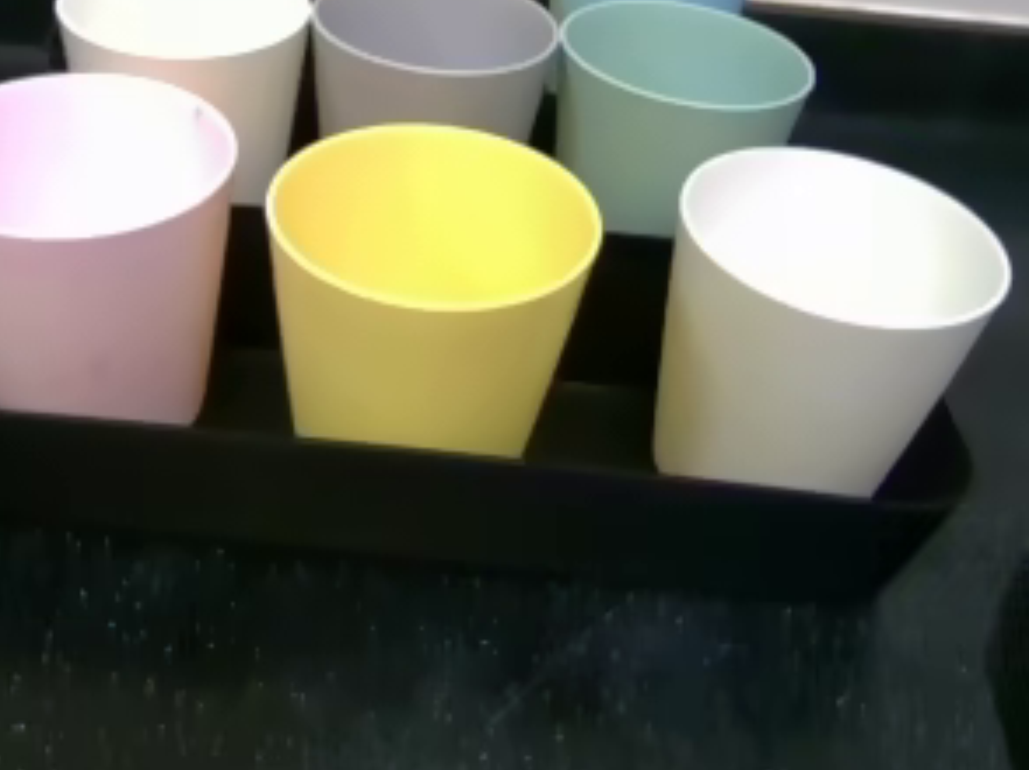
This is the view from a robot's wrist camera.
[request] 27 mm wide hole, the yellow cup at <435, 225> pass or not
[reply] No.
